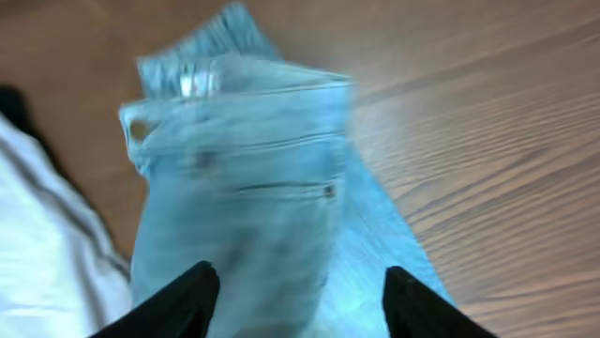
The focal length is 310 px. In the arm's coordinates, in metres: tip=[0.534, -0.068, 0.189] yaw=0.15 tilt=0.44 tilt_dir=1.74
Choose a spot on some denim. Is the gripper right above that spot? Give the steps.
Denim: pixel (269, 206)
Where the gripper would land: (301, 204)
Gap right in the picture ~ -0.028 m
Gap up in the picture ~ -0.001 m
Picture right, in the arm's axes = (cos(yaw), sin(yaw)) = (cos(0.15), sin(0.15)) = (0.989, 0.149)
Picture up, in the arm's axes = (-sin(yaw), cos(yaw)) = (-0.149, 0.989)
Move = gap right * picture right + gap up * picture up = -0.028 * (0.989, 0.149) + (-0.001) * (-0.149, 0.989) = (-0.028, -0.005) m
New position = tip + move = (0.534, -0.068) + (-0.028, -0.005) = (0.506, -0.073) m
Length of the move = sqrt((-0.028)**2 + (-0.005)**2) = 0.028 m
Lined up (within 0.02 m)? 0.028 >= 0.02, so no
